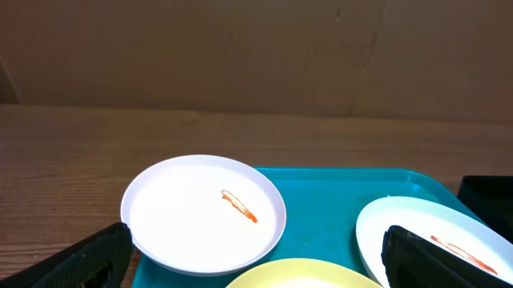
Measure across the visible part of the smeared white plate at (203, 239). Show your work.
Physical size ≈ 17.8 cm
Edge pixels: (121, 215), (285, 215)
Apparent size = 285 - 121 = 164 px
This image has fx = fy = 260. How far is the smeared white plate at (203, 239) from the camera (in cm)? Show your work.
Depth = focal length * physical size / apparent size = 260 * 17.8 / 164 = 28.2 cm
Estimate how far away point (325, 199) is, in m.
0.367
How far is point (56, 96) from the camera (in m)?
0.573
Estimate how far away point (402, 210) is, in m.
0.341
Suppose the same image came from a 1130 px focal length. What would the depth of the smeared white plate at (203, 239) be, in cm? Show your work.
Depth = focal length * physical size / apparent size = 1130 * 17.8 / 164 = 122.6 cm
